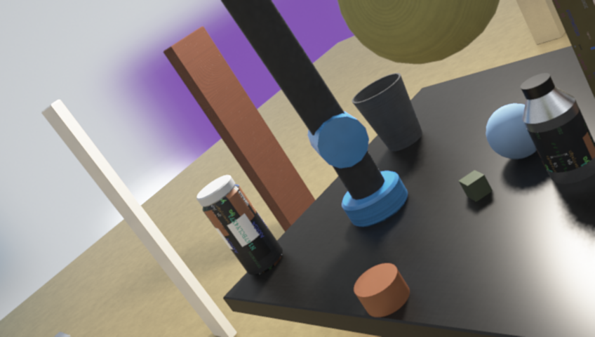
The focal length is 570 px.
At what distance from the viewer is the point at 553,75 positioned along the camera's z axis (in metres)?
0.851

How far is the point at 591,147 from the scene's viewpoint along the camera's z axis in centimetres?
58.2

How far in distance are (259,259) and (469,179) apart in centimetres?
31.0

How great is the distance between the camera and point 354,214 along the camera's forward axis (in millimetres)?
758

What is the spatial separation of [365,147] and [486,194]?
0.519ft

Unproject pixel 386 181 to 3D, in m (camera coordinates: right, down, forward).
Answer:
(0.120, 0.017, 0.765)

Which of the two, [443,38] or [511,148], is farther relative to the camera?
[511,148]

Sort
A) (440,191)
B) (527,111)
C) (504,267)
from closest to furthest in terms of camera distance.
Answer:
(504,267) → (527,111) → (440,191)

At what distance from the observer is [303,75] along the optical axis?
2.305 feet

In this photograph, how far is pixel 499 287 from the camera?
518mm

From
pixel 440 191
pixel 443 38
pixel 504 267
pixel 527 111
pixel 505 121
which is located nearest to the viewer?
pixel 443 38

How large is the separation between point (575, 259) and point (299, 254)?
395 millimetres

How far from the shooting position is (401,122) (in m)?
0.907

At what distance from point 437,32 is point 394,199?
0.498 meters

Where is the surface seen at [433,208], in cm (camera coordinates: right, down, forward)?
(17.0, 5.0, 70.7)

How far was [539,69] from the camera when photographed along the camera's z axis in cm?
90.0

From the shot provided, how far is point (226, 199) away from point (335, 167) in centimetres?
15.4

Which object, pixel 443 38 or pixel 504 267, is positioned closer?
pixel 443 38

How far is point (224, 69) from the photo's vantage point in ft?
8.083

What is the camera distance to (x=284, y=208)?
8.462ft

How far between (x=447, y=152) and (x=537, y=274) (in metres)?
0.342

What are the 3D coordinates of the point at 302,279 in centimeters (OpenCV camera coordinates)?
(0.6, 14.4, 73.9)

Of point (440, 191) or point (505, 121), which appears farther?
point (440, 191)
